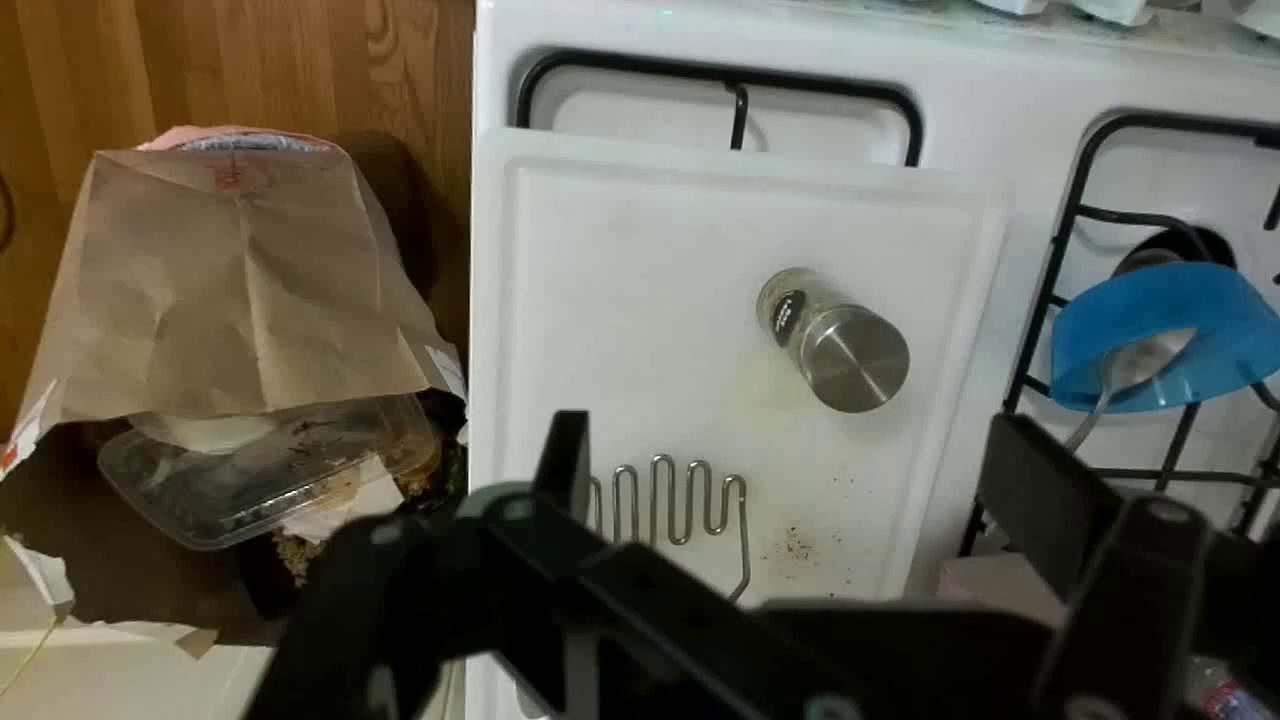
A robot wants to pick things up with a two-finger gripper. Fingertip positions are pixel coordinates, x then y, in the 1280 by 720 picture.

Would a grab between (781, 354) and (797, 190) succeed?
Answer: No

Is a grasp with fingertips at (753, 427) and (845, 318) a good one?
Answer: No

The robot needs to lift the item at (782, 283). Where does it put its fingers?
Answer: [[786, 394], [888, 290]]

